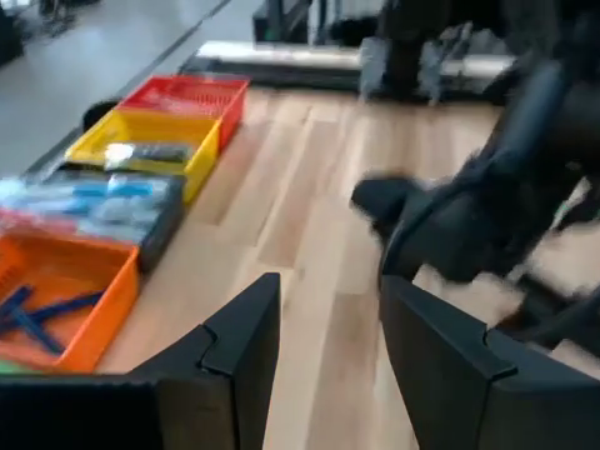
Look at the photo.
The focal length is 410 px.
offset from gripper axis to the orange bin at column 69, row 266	left 0.227 m; down 0.110 m
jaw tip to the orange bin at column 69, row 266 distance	0.357 m
